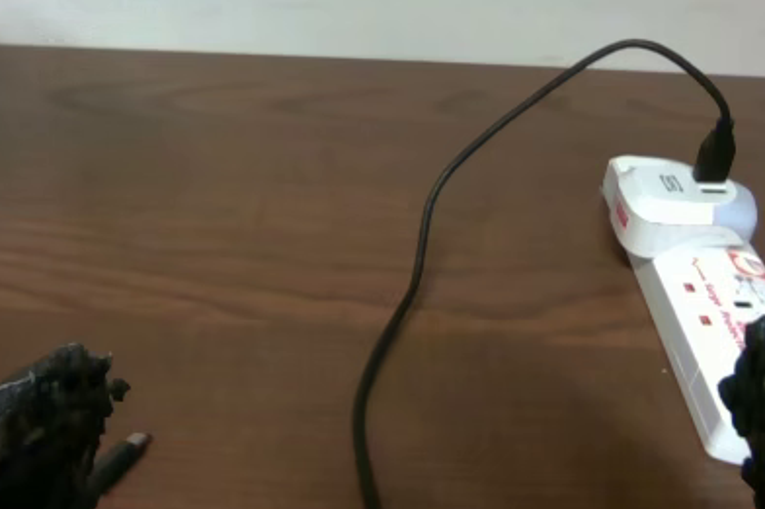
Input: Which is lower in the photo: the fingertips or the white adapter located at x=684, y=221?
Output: the fingertips
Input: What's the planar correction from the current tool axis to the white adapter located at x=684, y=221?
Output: right: 14.9 cm / down: 9.4 cm
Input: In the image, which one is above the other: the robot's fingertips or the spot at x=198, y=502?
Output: the robot's fingertips
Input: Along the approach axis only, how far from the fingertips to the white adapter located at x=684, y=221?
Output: 22.4 cm
